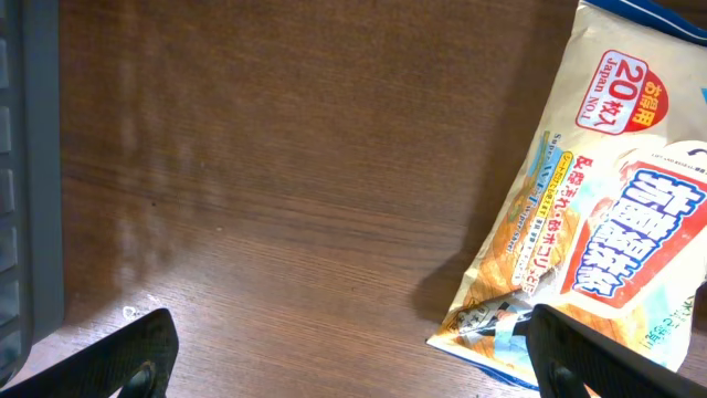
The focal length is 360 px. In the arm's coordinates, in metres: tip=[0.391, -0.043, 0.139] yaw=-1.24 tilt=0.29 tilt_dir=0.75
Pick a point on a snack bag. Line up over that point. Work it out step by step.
Snack bag: at (592, 250)
Spot straight below the gripper: (380, 210)
Error right in the picture: about 0.117 m
Error up in the picture: about -0.010 m
Picture right, in the arm's axes = (cos(yaw), sin(yaw)) = (cos(-1.24), sin(-1.24)) = (0.325, -0.946)
Picture up, in the arm's axes = (-sin(yaw), cos(yaw)) = (0.946, 0.325)
Move = error right * picture right + error up * picture up = 0.117 * (0.325, -0.946) + (-0.010) * (0.946, 0.325) = (0.029, -0.114) m
Goal = tip + move = (0.391, -0.043) + (0.029, -0.114) = (0.420, -0.157) m
Length of the move = sqrt(0.029^2 + (-0.114)^2) = 0.118 m
Lined up before the move (within 0.02 m)? 0.118 >= 0.02, so no
